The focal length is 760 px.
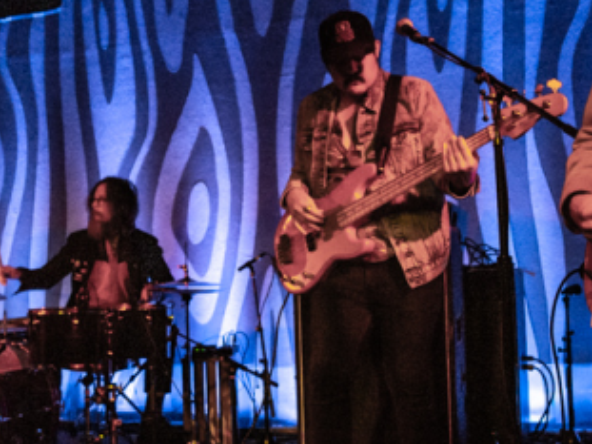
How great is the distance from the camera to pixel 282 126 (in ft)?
22.9

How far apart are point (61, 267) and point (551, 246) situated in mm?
4082

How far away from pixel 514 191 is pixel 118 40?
4.08 meters

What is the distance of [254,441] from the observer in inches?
250

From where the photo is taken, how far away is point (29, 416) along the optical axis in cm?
469

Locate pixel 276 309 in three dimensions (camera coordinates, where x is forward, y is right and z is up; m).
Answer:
(6.84, -0.18, -0.78)

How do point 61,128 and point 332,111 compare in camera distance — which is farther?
point 61,128

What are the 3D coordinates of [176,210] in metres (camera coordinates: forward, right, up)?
(7.17, -1.15, 0.11)

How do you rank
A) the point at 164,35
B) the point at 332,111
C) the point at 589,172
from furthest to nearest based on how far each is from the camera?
the point at 164,35 → the point at 332,111 → the point at 589,172

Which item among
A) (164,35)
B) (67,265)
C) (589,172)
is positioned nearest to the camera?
(589,172)

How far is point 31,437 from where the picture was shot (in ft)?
15.7

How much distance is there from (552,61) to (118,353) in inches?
171

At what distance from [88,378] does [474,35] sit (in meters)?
4.33

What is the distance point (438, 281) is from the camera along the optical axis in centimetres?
317

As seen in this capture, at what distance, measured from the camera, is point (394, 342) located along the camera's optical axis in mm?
3134

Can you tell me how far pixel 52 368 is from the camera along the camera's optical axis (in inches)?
197

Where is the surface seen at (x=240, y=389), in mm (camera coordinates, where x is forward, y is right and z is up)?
(6853, -509, -1508)

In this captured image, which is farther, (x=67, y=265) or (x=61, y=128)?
(x=61, y=128)

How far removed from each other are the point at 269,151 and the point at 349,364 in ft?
13.1

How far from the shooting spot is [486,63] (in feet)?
21.9

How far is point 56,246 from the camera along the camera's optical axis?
7.45 meters

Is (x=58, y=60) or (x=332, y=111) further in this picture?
(x=58, y=60)

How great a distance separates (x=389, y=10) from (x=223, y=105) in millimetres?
1748
